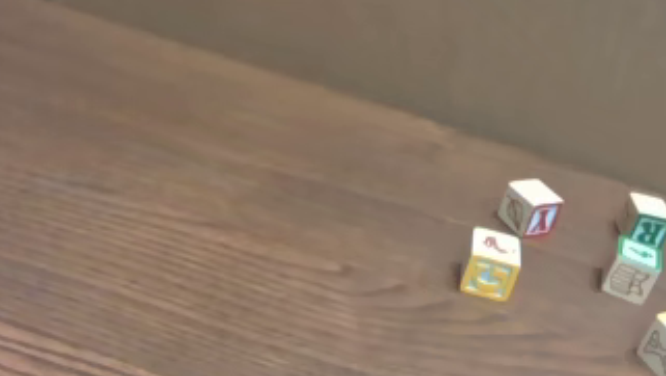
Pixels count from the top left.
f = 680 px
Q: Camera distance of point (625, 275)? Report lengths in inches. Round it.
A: Somewhere near 17 inches.
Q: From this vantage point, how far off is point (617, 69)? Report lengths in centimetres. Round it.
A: Roughly 56 centimetres.
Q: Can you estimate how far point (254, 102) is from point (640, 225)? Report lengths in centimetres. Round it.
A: Approximately 33 centimetres.
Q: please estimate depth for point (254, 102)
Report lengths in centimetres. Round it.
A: It's 58 centimetres away.
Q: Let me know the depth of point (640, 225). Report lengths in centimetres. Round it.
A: Somewhere near 48 centimetres.
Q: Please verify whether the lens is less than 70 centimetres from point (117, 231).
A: Yes
